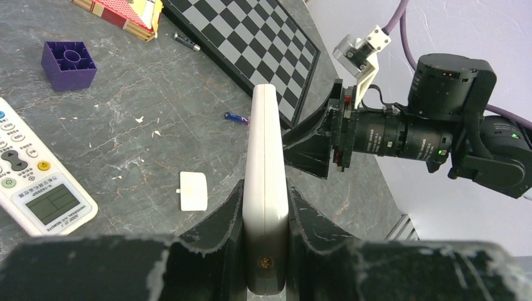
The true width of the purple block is 0.049 m.
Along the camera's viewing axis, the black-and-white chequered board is 0.503 m out.
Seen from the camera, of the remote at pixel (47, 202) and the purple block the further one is the purple block.
